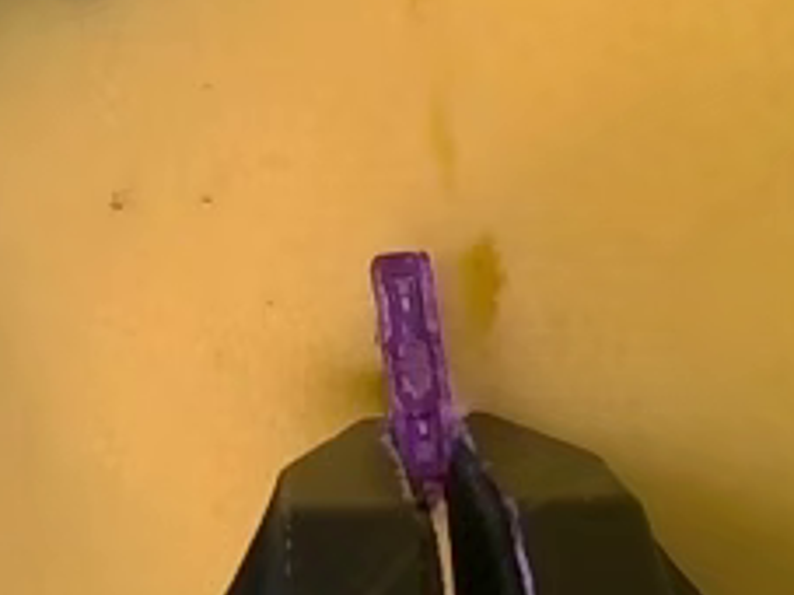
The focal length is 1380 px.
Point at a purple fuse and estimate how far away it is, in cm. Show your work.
Location: (403, 358)
Edges: (402, 254), (433, 501)
Size in pixels = √((433 - 402)² + (501 - 254)²) = 249 px
Actual size ≈ 1.8 cm
Depth = focal length × actual size / size in pixels = 1380 × 1.8 / 249 = 10.0 cm
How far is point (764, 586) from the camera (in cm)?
8.4
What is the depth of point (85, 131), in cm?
14.3
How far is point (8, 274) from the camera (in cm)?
15.2
